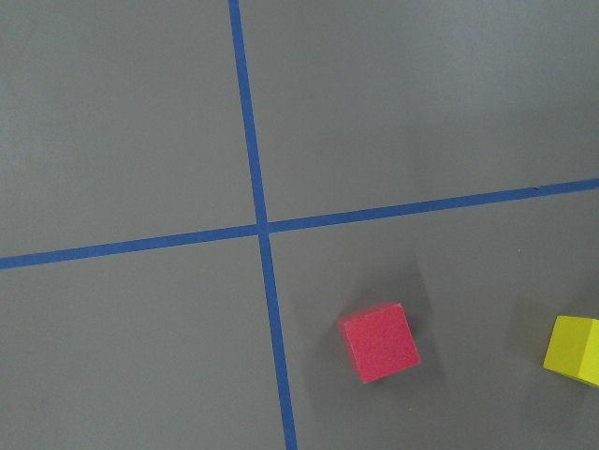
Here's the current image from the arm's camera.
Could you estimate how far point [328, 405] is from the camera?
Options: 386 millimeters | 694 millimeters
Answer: 386 millimeters
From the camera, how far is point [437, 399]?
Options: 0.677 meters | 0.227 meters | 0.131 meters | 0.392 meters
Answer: 0.392 meters
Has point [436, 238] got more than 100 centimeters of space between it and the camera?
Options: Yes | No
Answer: No
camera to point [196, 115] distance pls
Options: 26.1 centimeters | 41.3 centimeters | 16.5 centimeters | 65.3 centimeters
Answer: 41.3 centimeters
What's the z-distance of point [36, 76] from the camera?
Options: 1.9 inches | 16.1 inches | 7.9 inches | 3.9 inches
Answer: 16.1 inches
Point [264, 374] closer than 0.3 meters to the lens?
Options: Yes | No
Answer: No
